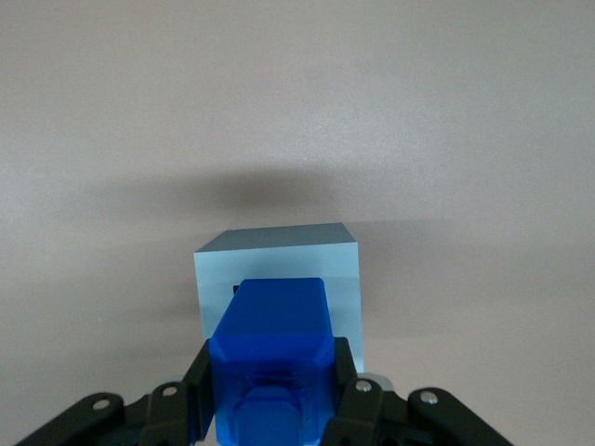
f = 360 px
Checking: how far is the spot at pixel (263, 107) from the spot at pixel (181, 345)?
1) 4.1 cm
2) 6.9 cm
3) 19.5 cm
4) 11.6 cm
3
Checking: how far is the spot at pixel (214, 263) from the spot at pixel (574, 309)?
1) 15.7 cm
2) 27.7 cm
2
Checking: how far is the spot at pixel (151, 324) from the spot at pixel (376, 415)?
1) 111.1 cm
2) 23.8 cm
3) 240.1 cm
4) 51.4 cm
2
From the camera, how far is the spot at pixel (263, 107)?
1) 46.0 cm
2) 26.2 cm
2
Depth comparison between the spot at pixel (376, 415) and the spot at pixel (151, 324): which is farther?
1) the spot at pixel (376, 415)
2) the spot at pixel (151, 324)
2
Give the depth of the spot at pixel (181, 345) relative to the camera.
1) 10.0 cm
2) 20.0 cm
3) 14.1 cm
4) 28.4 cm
4
